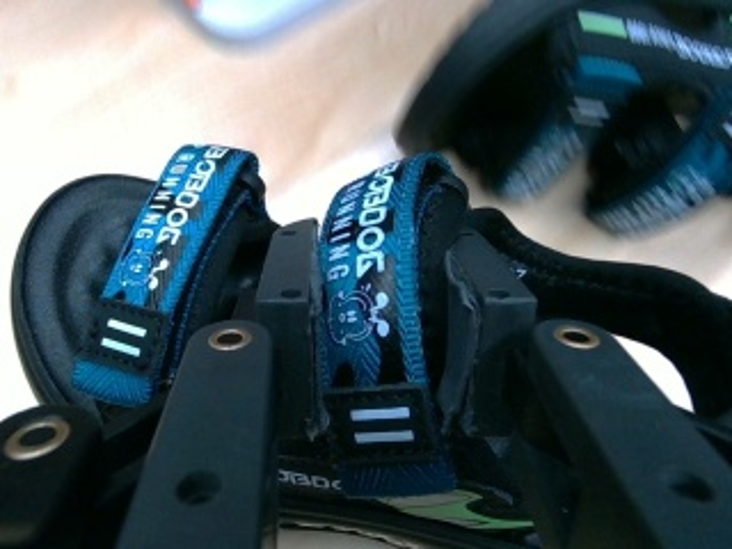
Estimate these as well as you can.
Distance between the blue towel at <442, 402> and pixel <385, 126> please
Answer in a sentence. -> I can't tell, because I don't see any blue towel.
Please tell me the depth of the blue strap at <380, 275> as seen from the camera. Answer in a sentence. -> Along the camera's viewing axis, the blue strap at <380, 275> is 83 mm out.
